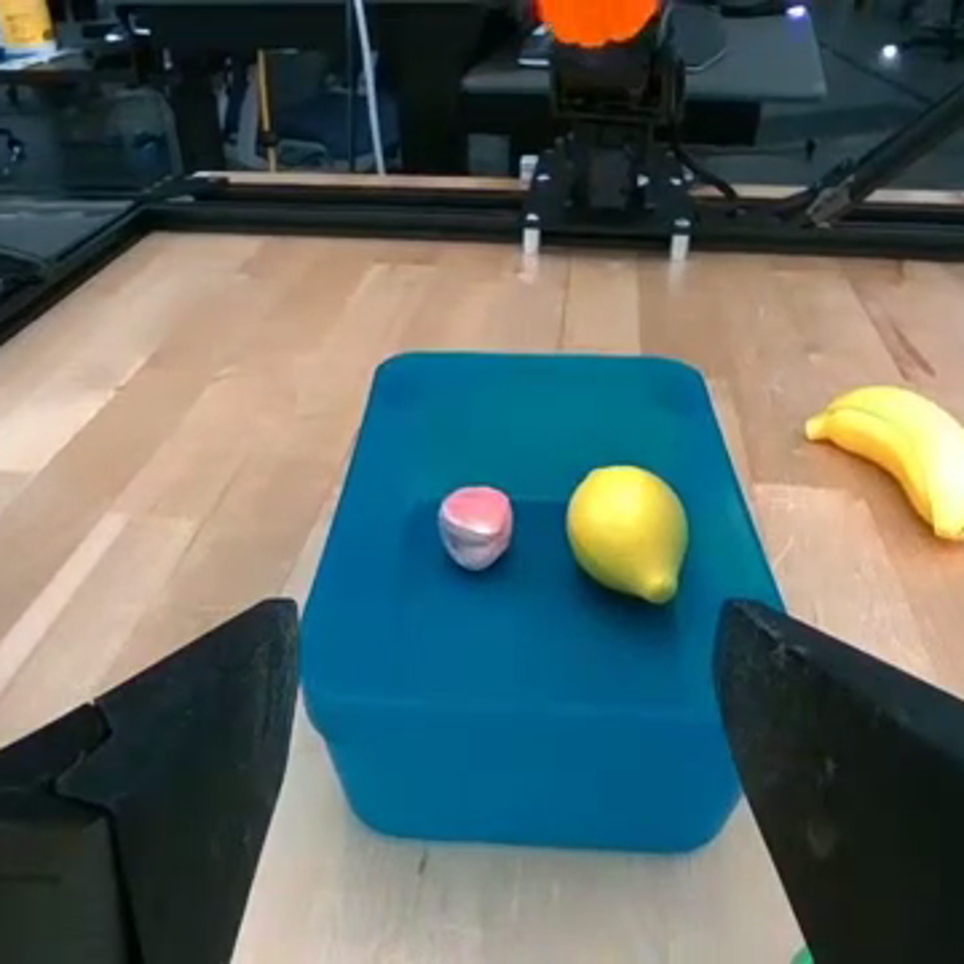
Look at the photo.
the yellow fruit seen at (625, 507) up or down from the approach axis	down
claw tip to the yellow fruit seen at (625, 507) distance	20.7 centimetres
